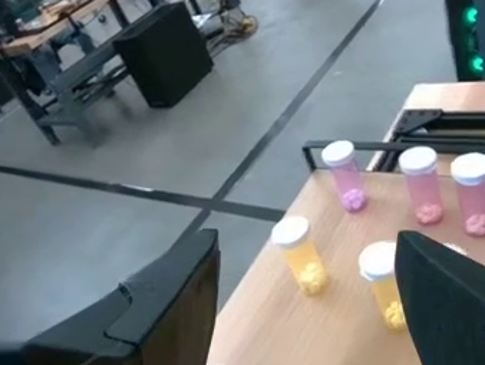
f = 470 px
For the white cap at (469,167) to be centred across the width of the image, it must move to the left.
Answer: to be horizontally centred in the photo, the pink bottle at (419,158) moves left.
